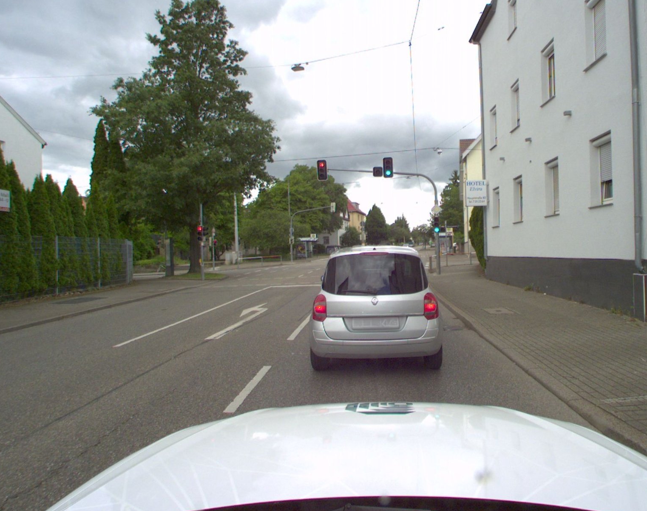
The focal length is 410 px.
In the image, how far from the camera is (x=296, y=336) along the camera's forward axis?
734 centimetres

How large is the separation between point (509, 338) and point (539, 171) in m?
6.41

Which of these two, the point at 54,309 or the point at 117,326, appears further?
the point at 54,309

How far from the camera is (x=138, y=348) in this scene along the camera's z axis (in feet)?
23.7

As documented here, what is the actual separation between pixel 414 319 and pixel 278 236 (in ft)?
149

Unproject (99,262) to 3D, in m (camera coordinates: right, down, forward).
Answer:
(-9.18, 0.26, 18.52)

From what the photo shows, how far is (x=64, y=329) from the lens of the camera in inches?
397

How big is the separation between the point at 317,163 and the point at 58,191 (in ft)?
36.2

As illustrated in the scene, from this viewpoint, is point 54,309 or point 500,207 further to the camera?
point 500,207

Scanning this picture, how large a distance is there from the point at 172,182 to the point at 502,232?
17976 millimetres

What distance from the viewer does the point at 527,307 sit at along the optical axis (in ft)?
28.2

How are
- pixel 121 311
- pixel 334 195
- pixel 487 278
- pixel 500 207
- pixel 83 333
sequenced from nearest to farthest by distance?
pixel 83 333 → pixel 121 311 → pixel 500 207 → pixel 487 278 → pixel 334 195

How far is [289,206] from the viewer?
2458 inches

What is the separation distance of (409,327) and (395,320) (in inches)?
6.7

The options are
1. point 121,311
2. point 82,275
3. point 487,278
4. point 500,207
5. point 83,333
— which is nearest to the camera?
point 83,333

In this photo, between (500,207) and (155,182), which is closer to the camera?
(500,207)

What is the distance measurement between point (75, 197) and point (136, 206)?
537 centimetres

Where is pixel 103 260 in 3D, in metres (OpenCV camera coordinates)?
(-9.08, 0.19, 18.70)

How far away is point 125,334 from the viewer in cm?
870

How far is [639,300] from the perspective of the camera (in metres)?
6.58

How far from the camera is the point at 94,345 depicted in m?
7.82

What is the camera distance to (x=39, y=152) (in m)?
31.0

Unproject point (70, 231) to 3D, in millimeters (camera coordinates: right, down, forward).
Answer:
(-9334, -909, 16799)
